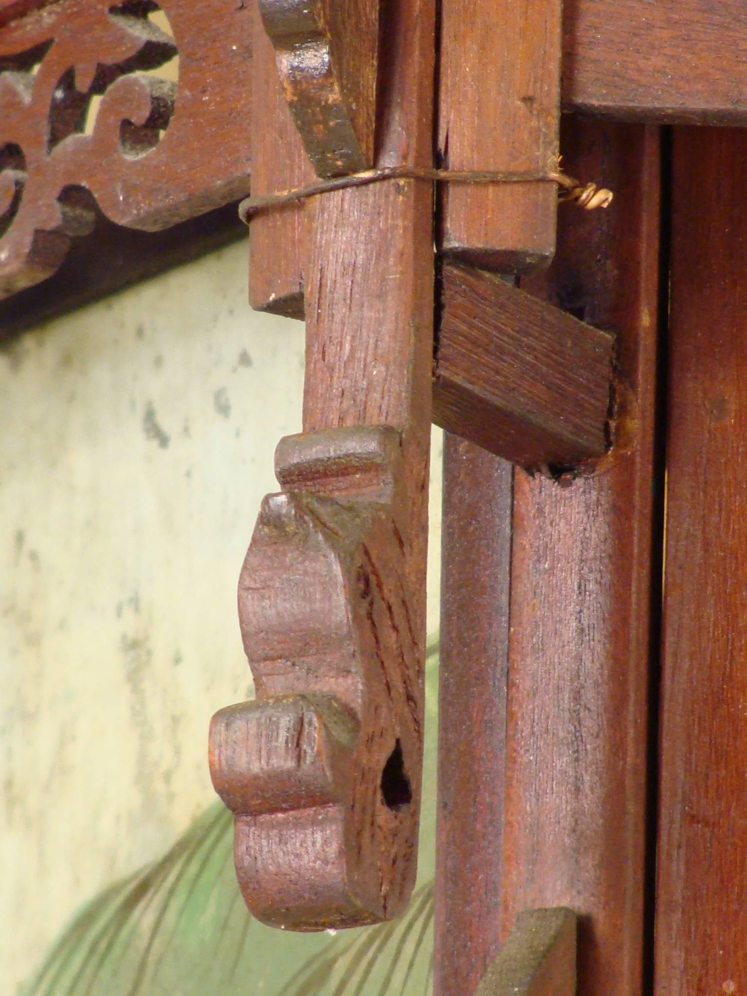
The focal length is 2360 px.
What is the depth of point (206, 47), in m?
0.259
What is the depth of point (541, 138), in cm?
22.0
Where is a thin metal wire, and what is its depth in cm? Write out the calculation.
Pixel: (421, 172)
Edges: (239, 205), (610, 190)
Apparent span = sqrt((610 - 239)^2 + (205 - 190)^2) = 371 px
Physical span: about 3.5 cm
Depth = focal length * physical span / apparent span = 2360 * 3.5 / 371 = 22.3 cm
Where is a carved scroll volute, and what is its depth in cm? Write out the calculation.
Pixel: (326, 693)
Edges: (318, 928), (338, 430)
Apparent span = sqrt((338 - 318)^2 + (928 - 430)^2) = 498 px
Physical span: about 4.2 cm
Depth = focal length * physical span / apparent span = 2360 * 4.2 / 498 = 19.9 cm
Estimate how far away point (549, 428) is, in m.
0.234
